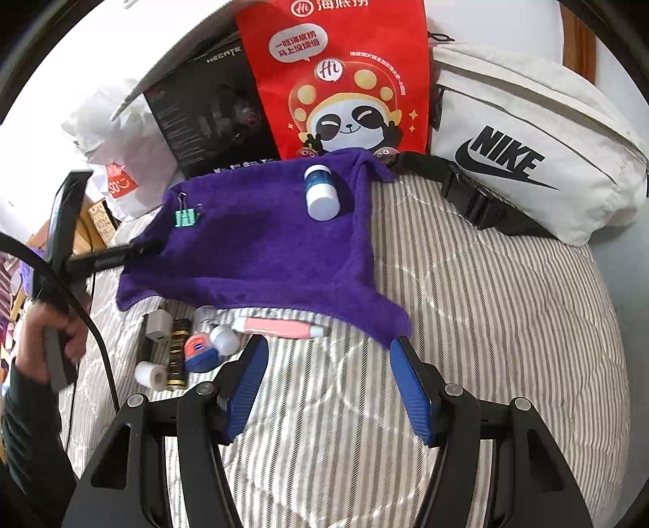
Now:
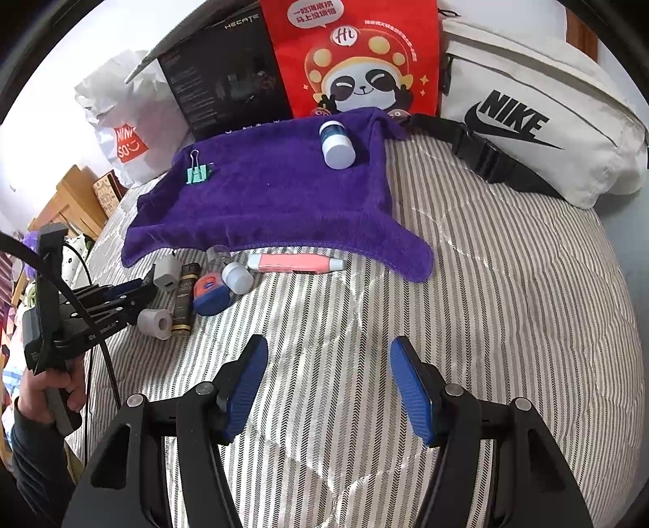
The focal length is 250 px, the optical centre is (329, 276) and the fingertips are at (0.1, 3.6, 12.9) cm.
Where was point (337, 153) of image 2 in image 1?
[321, 205]
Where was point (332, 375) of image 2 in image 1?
[313, 436]
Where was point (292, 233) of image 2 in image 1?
[274, 299]
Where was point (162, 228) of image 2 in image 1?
[152, 281]
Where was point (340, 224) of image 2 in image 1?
[319, 293]
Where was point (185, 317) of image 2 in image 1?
[179, 373]
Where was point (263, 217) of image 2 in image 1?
[246, 283]
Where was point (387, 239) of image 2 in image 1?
[366, 309]
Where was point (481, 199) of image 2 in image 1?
[468, 249]
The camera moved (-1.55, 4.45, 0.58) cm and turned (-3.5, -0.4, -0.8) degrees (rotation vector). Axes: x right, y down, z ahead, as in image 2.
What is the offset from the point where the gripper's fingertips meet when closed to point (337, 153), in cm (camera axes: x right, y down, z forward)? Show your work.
Match in image 1: (321, 205)
Lens distortion: too large to triangulate
Depth ≈ 25.8 cm
Right of the camera ≈ 0.9 cm
Down from the camera ≈ -13.9 cm
Offset = (right, down, depth) − fingertips = (0.9, -13.9, 25.8) − (0.1, 3.6, 12.9) = (0.8, -17.5, 12.9) cm
Would closing now pinch that exact spot? no
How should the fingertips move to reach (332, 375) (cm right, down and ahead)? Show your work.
Match in image 1: (313, 436)
Lens distortion: too large to triangulate
Depth ≈ 16.8 cm
Right of the camera ≈ 0.2 cm
Down from the camera ≈ 7.1 cm
Offset = (right, down, depth) − fingertips = (0.2, 7.1, 16.8) − (0.1, 3.6, 12.9) = (0.1, 3.5, 3.9) cm
Would closing now pinch that exact spot? no
